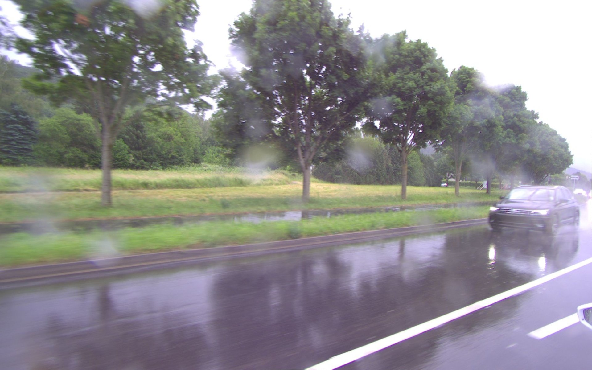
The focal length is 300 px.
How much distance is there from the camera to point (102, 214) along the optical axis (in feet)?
30.6

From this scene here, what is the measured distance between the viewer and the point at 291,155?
651 inches

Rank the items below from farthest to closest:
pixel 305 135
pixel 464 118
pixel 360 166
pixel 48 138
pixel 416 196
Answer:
pixel 360 166, pixel 48 138, pixel 416 196, pixel 464 118, pixel 305 135

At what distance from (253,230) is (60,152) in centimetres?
5540

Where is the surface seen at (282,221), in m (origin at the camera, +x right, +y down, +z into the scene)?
(-0.42, 0.90, 8.18)

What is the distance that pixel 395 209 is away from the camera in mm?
13092

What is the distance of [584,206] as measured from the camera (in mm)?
13590

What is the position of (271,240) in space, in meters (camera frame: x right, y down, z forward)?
(-0.64, 1.24, 7.31)

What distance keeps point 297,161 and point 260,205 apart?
423cm

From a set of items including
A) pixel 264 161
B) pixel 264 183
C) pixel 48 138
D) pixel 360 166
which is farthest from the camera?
pixel 264 161

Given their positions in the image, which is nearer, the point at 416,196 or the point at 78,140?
the point at 416,196

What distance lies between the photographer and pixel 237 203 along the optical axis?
570 inches

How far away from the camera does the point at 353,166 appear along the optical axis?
6757 centimetres

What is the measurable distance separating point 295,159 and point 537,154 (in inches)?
1460

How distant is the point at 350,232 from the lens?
8.83 m

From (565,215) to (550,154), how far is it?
4638 centimetres

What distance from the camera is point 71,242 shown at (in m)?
5.33

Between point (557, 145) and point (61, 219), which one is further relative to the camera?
point (557, 145)

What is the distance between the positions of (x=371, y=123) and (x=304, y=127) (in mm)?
9389

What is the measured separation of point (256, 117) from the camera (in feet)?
49.9

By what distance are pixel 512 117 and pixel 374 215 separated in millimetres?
27227

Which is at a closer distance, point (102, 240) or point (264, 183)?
point (102, 240)

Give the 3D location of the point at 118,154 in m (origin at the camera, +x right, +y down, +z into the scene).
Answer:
(-30.73, -5.43, 51.92)
